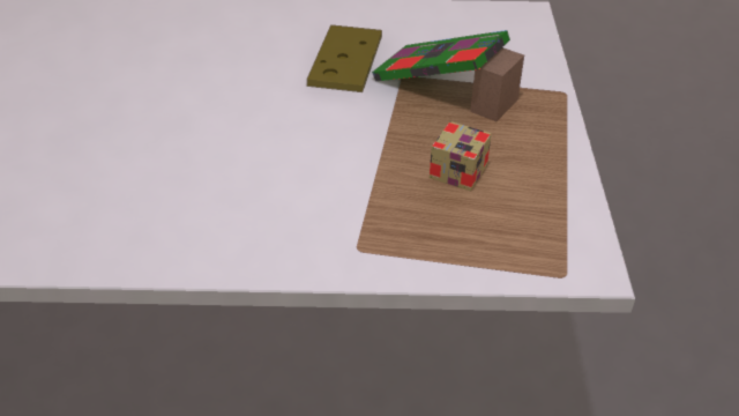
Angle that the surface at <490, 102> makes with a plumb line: 0 degrees
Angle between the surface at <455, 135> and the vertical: 90 degrees
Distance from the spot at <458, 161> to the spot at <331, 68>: 13.3 in
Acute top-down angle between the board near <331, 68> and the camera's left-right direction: 79 degrees
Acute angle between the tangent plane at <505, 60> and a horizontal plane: 0 degrees
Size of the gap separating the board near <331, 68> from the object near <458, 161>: 7.9 in
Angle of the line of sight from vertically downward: 48 degrees
